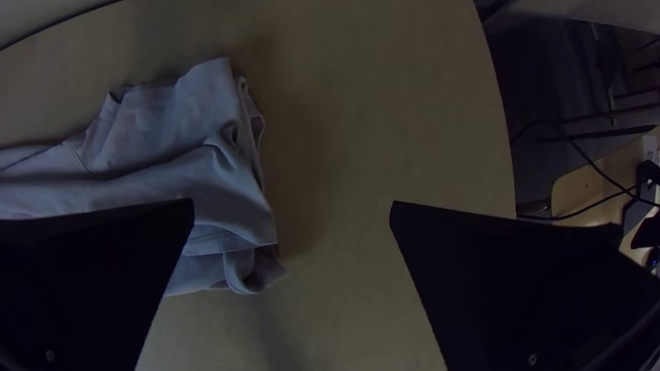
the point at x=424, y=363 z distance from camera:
0.349 metres
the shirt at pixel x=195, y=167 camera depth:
0.251 metres
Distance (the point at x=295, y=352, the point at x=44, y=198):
0.331 metres
